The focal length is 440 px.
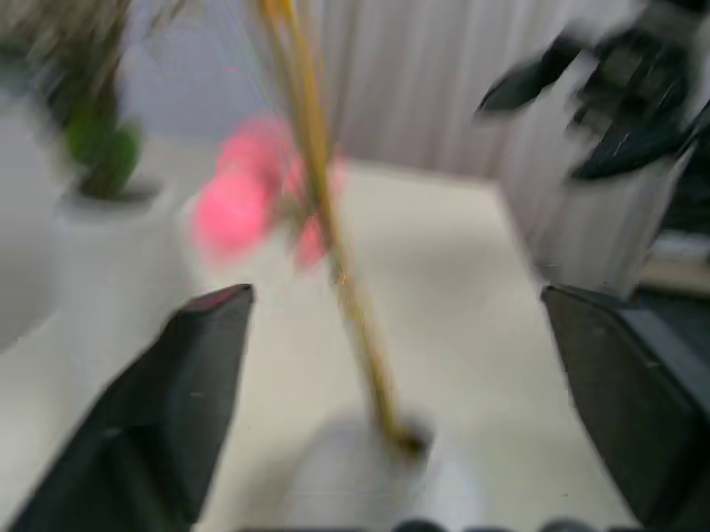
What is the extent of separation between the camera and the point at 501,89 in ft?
0.859

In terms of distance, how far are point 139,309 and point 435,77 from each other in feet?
3.523

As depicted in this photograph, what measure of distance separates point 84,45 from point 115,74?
0.017 meters

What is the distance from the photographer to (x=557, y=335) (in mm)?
98

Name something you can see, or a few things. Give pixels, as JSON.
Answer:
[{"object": "golden stem", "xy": [334, 245]}]

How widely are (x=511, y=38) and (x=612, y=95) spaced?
1035 millimetres

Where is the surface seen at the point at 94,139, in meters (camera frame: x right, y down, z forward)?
(-0.097, -0.049, 0.162)

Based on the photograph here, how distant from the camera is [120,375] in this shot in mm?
68

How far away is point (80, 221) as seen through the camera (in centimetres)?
16.2

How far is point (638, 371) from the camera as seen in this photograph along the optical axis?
0.223 feet

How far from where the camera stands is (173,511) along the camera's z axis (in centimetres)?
6.8

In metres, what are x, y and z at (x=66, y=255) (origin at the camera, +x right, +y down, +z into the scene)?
(-0.106, -0.005, 0.159)

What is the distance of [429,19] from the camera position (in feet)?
3.312

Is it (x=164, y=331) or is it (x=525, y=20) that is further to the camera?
(x=525, y=20)

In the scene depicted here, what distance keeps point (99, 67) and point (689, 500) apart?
0.629 feet

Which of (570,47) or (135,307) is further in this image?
(570,47)

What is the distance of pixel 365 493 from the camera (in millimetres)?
137

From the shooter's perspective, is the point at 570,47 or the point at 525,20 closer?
the point at 570,47
